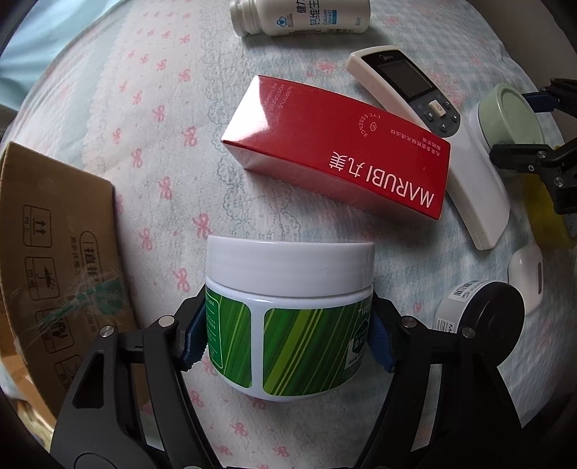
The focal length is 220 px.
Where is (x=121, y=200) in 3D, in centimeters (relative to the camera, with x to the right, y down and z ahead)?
(-13.5, -1.9, 14.2)

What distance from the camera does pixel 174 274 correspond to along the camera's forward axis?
0.450 ft

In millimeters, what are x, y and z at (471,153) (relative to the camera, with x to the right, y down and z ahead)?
(120, -47, 105)

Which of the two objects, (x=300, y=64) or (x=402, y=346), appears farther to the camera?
(x=300, y=64)

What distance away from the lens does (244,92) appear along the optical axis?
14.6cm

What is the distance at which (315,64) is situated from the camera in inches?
5.82

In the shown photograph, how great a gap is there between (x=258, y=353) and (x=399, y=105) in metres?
0.15

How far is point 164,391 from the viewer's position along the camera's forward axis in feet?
0.14

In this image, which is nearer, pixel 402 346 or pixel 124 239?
pixel 402 346

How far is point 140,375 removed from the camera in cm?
10.0

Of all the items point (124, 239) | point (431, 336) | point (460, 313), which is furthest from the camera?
point (124, 239)

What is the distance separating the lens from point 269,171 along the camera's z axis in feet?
0.41

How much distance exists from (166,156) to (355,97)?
0.492 feet

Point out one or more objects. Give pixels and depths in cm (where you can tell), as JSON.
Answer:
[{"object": "cardboard box", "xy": [54, 259]}, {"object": "green-labelled jar", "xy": [289, 321], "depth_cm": 6.6}]

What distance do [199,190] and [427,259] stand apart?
6.39 inches

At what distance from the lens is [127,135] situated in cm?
14.8

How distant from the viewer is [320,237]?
13.7 centimetres

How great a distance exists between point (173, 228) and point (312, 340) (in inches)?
4.78
